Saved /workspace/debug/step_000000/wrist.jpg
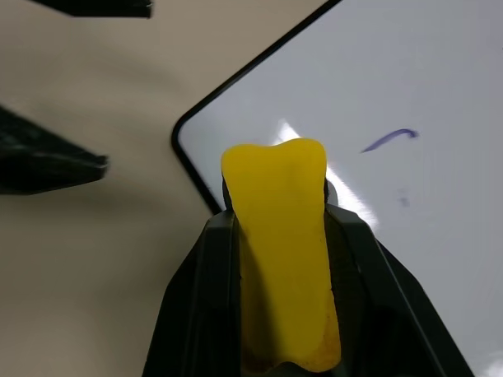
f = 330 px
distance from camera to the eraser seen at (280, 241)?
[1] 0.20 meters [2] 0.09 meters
[2]

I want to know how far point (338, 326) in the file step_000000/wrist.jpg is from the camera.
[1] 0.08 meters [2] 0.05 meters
[1]

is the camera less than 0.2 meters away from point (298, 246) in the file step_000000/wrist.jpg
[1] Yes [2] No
[1]

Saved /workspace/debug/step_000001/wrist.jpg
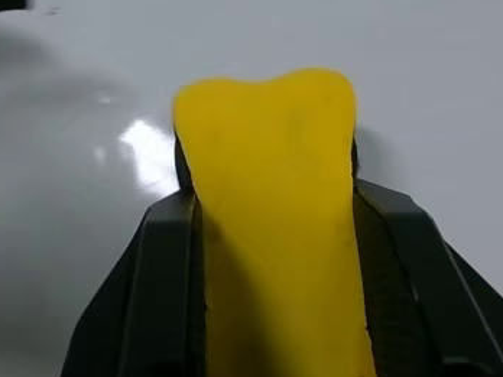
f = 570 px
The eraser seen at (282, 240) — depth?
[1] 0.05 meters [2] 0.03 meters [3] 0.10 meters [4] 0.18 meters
[3]

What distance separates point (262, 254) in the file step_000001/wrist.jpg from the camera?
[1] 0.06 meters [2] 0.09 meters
[2]

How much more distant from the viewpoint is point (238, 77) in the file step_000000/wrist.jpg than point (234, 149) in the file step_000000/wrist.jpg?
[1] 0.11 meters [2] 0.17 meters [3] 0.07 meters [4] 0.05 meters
[4]

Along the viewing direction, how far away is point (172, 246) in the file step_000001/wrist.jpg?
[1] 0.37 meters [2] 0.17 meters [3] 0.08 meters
[3]

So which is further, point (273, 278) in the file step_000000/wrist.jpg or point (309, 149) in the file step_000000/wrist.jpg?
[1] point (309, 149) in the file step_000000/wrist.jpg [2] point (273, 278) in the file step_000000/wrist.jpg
[1]

